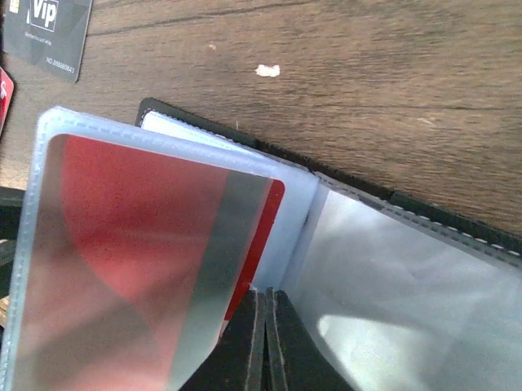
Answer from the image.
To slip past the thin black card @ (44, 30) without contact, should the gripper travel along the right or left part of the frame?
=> right
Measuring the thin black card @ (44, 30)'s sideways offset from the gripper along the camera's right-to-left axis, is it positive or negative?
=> positive
